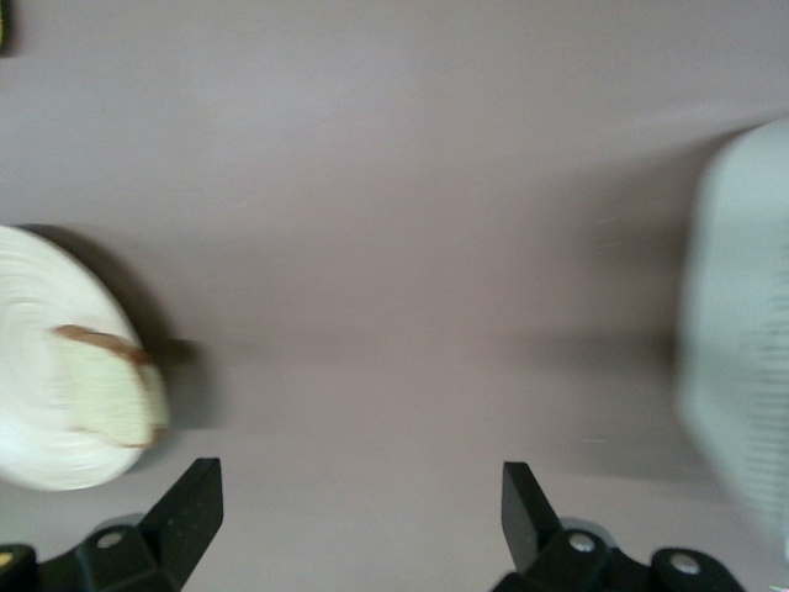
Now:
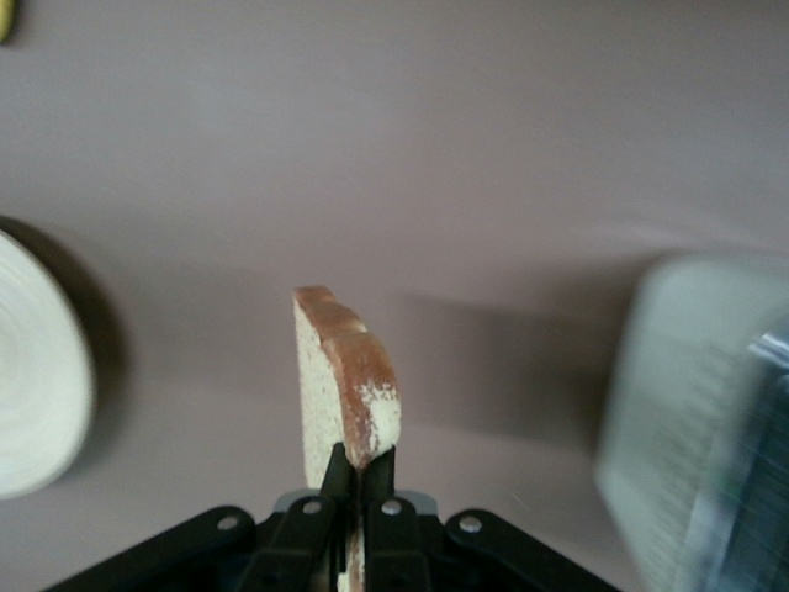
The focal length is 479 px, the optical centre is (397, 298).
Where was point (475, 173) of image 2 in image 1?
[489, 84]
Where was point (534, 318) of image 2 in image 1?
[582, 238]
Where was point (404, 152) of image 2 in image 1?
[408, 77]
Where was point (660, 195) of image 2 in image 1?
[716, 63]
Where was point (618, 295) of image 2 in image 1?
[678, 194]
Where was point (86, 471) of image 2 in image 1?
[162, 457]
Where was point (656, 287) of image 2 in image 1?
[723, 173]
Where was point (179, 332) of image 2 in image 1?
[217, 311]
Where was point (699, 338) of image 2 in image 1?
[783, 214]
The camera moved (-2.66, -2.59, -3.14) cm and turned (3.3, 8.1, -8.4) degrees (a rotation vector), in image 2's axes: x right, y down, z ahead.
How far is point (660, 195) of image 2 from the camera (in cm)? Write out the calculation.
Same point in image 1: (716, 63)
Lens distortion: small
With the camera's turn undone = (716, 63) rotated by (-3.3, -8.1, 8.4) degrees = (646, 152)
Disparity in y = 152 - 195 = -43 px
Pixels from centre = 152 - 298 = -146 px
Depth = (focal length × move down - pixels from centre × move ahead) / disparity = (479 × (-2.59) - (-146) × (-3.14)) / (-43) = (-1240.61 - 458.44) / (-43) = -1699.05 / (-43) = 39.5 cm
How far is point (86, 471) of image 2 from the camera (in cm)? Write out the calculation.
Same point in image 1: (162, 457)
Lens distortion: small
With the camera's turn undone = (162, 457) rotated by (-3.3, -8.1, 8.4) degrees = (39, 458)
Disparity in x = 39 - 86 = -47 px
Pixels from centre = 39 - 397 = -358 px
Depth = (focal length × move right - pixels from centre × move ahead) / disparity = (479 × (-2.66) - (-358) × (-3.14)) / (-47) = (-1274.14 - 1124.12) / (-47) = -2398.26 / (-47) = 51.0 cm
